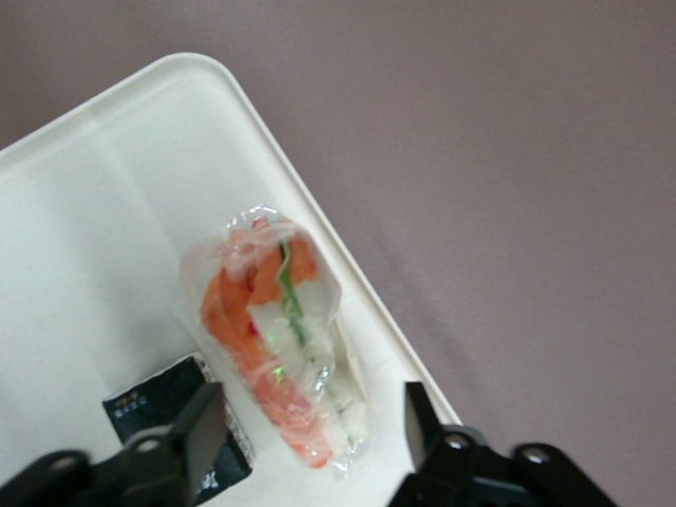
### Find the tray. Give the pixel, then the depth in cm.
(127, 211), 25.1 cm

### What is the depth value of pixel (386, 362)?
Its depth is about 25.4 cm.

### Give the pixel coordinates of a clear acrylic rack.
There isn't a clear acrylic rack in this view.

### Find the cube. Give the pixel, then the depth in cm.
There isn't a cube in this view.

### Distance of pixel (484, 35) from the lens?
The depth is 27.6 cm.

